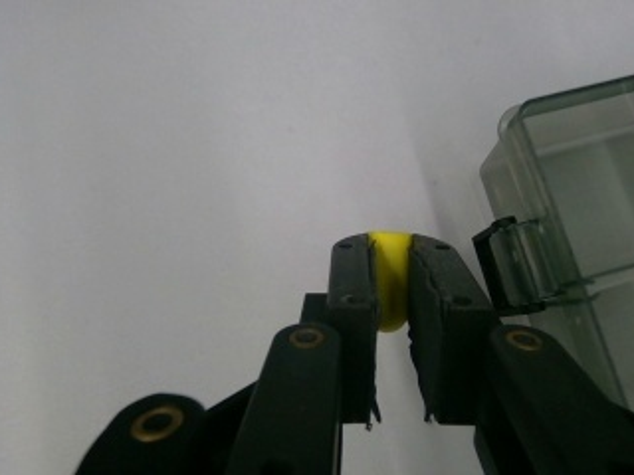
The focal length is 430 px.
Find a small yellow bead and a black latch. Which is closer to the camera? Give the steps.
Small yellow bead: at (387, 270), depth ≈ 9.0 cm
Black latch: at (508, 260), depth ≈ 11.7 cm
Compare the depths: 9.0 < 11.7
Closer to the camera: small yellow bead
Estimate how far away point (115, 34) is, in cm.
16.8
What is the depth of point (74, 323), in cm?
14.5
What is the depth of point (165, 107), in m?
0.161
